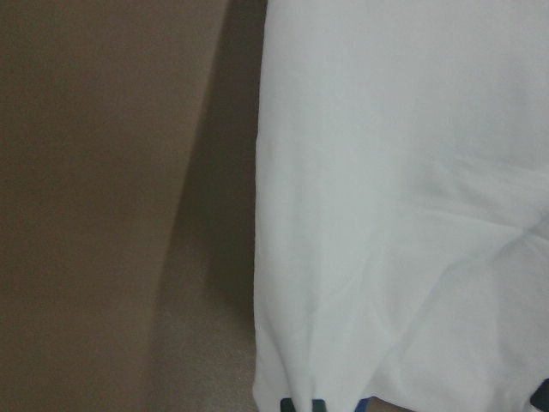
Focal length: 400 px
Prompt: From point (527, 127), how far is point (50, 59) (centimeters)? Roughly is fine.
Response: About 25 centimeters.

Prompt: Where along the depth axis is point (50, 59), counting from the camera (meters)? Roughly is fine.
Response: About 0.16 meters.

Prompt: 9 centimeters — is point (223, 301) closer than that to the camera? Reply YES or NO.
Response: NO.

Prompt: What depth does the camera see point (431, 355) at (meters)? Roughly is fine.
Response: About 0.23 meters.

